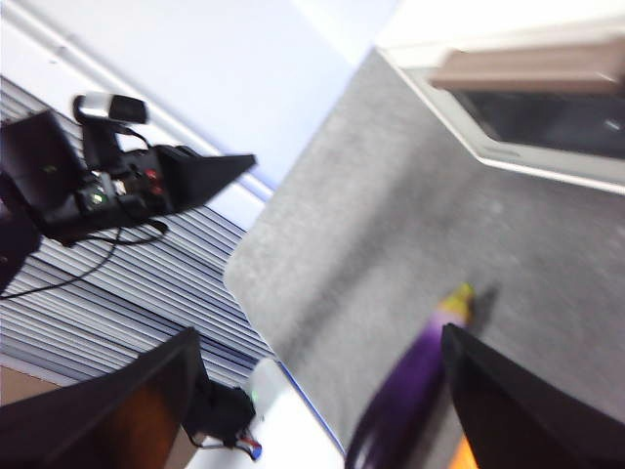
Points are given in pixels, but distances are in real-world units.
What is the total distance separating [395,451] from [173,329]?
93.2 centimetres

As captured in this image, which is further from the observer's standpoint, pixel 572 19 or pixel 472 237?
pixel 472 237

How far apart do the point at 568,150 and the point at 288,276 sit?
1.422ft

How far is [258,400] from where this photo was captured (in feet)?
1.889

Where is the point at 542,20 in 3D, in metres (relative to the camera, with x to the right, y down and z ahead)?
(0.119, -0.114, 0.236)

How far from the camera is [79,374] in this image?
1.105 metres

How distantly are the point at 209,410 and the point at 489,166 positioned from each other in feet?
1.409

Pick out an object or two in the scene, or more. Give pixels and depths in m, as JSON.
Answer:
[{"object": "eggplant", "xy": [416, 381], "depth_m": 0.387}]

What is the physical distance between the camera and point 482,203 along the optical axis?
1.562ft

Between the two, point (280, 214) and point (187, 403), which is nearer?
point (187, 403)

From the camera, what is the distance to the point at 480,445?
0.325 ft

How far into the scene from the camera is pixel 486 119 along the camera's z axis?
39.7cm

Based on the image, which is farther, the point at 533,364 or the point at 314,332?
the point at 314,332

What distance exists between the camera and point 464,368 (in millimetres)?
104

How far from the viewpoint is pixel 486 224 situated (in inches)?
18.06

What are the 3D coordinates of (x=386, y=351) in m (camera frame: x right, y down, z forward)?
(0.070, 0.126, 0.470)

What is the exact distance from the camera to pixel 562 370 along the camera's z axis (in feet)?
1.101

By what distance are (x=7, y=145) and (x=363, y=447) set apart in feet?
1.217
